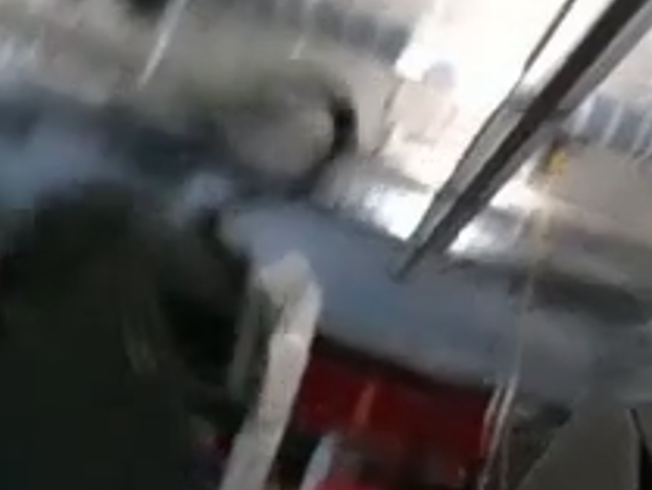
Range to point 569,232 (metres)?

4.99

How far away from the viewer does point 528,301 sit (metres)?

5.03

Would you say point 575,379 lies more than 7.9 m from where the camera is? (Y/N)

N

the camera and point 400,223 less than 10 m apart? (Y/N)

Y

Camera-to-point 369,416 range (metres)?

4.99

